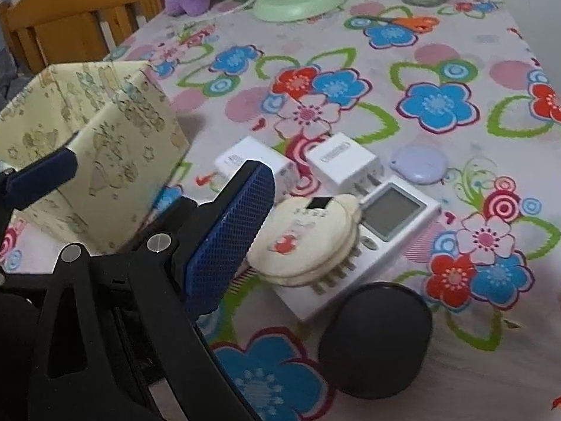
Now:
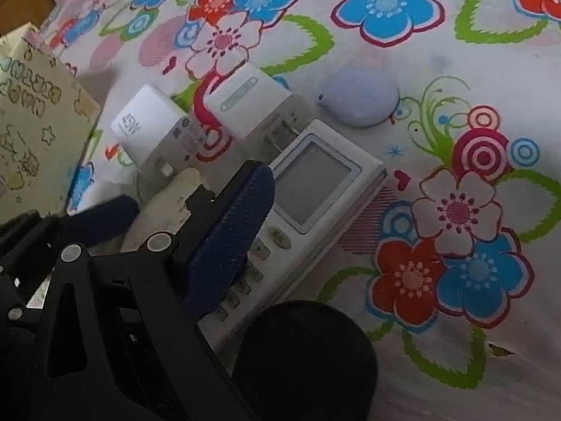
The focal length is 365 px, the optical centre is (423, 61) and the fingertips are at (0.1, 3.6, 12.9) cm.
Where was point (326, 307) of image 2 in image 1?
[400, 286]
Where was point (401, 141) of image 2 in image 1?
[448, 195]
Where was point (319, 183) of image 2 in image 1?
[396, 213]
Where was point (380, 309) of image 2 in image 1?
[431, 297]
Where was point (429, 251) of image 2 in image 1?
[466, 262]
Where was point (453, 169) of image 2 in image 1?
[483, 213]
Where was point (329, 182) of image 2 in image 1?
[403, 213]
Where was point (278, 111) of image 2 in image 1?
[365, 167]
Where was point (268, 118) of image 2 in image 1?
[358, 171]
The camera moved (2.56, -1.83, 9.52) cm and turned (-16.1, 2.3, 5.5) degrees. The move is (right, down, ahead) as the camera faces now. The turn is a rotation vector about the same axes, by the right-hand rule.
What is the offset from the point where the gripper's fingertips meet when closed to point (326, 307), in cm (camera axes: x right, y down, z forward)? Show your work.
Same point in image 1: (400, 286)
Lens distortion: significant, but it mostly cancels in the depth
Corrected for the turn = (400, 286) rotated by (16.1, -2.3, -5.5) degrees = (403, 165)
Parallax in y = 165 - 307 = -142 px
Pixels from centre = 165 - 61 = 104 px
Depth = (focal length * move down - pixels from centre * move ahead) / parallax = (365 * (-1.83) - 104 * 9.52) / (-142) = (-667.95 - 990.08) / (-142) = -1658.03 / (-142) = 11.7 cm
Right of the camera ≈ -3.8 cm
Down from the camera ≈ 9.8 cm
From the fingertips = (right, down, depth) - fingertips = (-3.8, 9.8, 11.7) - (0.1, 3.6, 12.9) = (-3.9, 6.2, -1.2) cm
Between the fingers? no
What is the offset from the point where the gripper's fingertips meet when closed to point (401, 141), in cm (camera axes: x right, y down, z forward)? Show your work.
Same point in image 1: (448, 195)
Lens distortion: too large to triangulate
Estimated depth ≈ 18.2 cm
Right of the camera = (x - centre x) * depth / focal length = (401 - 423) * 18.2 / 365 = -1.1 cm
Down from the camera = (y - centre y) * depth / focal length = (141 - 61) * 18.2 / 365 = 4.0 cm
From the fingertips = (right, down, depth) - fingertips = (-1.1, 4.0, 18.2) - (0.1, 3.6, 12.9) = (-1.2, 0.4, 5.3) cm
Between the fingers? no
